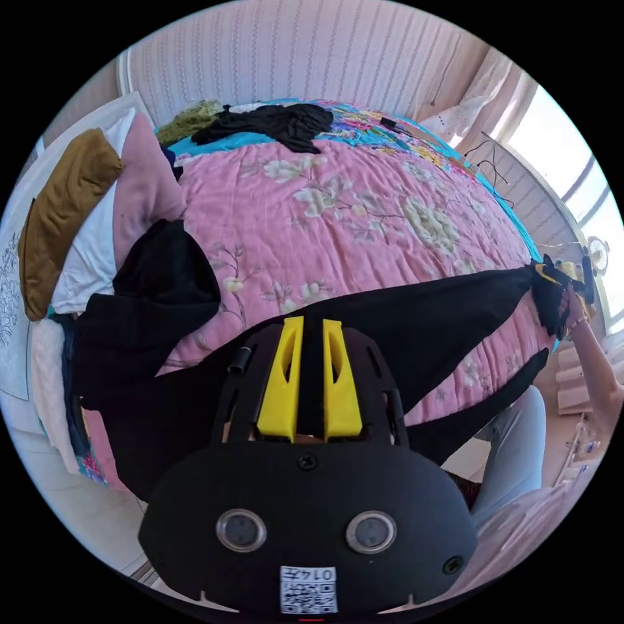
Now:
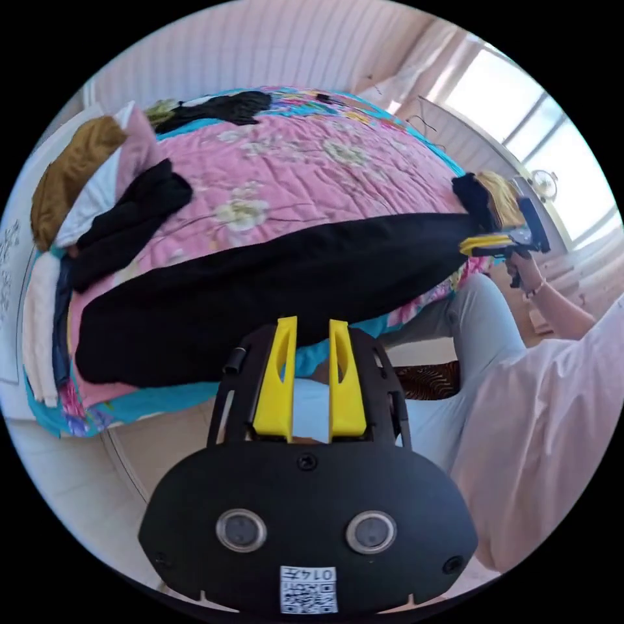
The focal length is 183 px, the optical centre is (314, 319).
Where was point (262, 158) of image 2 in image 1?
[327, 227]
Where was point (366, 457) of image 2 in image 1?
on the gripper
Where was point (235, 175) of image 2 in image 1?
[287, 261]
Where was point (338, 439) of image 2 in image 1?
on the gripper
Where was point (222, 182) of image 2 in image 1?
[266, 274]
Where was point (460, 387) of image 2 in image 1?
[474, 510]
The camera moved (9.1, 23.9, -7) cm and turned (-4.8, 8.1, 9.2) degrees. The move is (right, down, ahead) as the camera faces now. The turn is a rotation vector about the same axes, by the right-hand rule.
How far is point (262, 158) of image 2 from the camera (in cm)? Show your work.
Match in image 1: (327, 227)
Lens distortion: too large to triangulate
Depth ≈ 37.4 cm
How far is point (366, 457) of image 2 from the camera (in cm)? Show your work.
Match in image 1: it moves with the camera, so can't triangulate
Depth ≈ 4.7 cm
